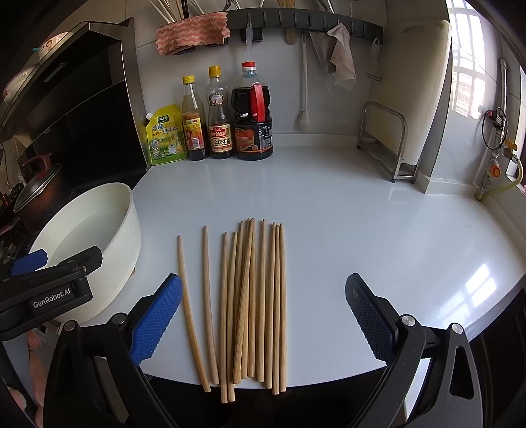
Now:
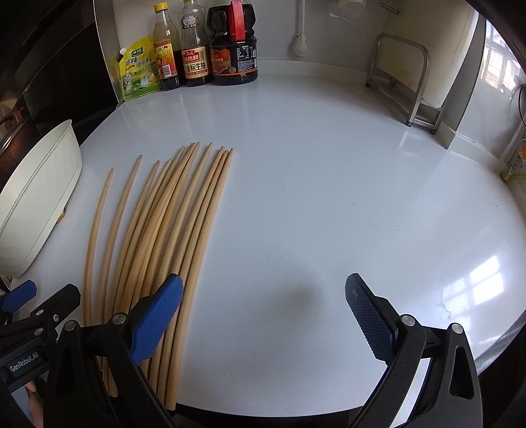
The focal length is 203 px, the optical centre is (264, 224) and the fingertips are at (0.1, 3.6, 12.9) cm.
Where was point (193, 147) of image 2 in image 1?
[251, 222]
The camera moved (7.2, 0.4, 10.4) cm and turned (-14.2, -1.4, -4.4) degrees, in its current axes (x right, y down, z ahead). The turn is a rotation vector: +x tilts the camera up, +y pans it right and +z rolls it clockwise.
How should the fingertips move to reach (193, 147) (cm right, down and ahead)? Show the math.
Same point in image 1: (251, 222)
Lens distortion: too large to triangulate
Depth ≈ 20.7 cm
Right of the camera ≈ -8.0 cm
Down from the camera ≈ -8.7 cm
From the fingertips = (right, down, depth) - fingertips = (-8.0, -8.7, 20.7) - (0.1, 3.6, 12.9) = (-8.1, -12.3, 7.8) cm
Between the fingers? no
